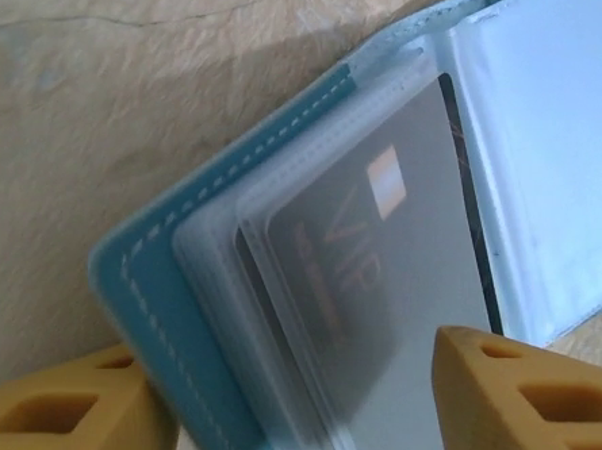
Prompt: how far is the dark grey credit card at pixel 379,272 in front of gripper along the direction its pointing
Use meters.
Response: Around 0.008 meters forward.

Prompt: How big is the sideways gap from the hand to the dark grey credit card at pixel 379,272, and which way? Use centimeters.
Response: It comes to 1.4 centimeters to the right.

